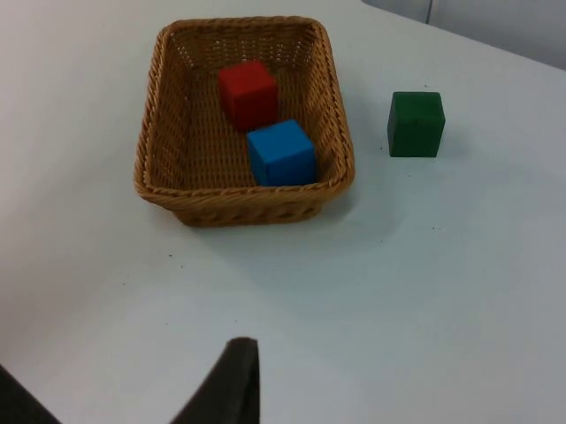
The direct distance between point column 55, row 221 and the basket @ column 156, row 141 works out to 12.4 centimetres.
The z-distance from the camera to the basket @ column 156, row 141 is 51.0 centimetres.
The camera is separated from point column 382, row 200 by 53.7 centimetres.
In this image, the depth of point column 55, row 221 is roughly 52.1 centimetres.
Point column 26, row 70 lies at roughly 68.8 centimetres from the camera.
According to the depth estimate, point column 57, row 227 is 51.6 centimetres from the camera.
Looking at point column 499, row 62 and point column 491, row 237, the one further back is point column 499, row 62.
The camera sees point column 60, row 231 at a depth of 51.3 centimetres.
